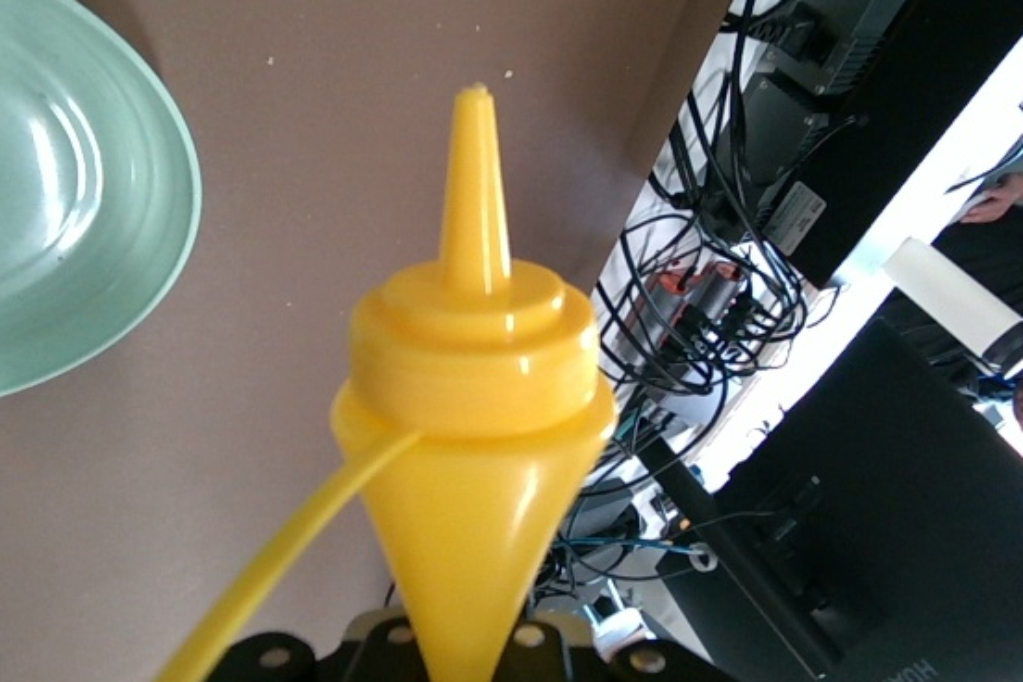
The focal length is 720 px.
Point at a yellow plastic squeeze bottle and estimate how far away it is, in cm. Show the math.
Pixel: (475, 347)
Edges: (349, 381), (584, 471)
Size in pixels = sqrt((584 - 349)**2 + (471 - 381)**2) = 252 px
Real size ~ 3.9 cm
Depth = focal length * real size / size in pixels = 720 * 3.9 / 252 = 11.1 cm
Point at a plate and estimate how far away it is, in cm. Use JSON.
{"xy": [67, 152], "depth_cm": 27.5}
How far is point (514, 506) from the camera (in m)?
0.106
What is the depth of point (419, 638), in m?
0.112
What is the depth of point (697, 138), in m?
0.526
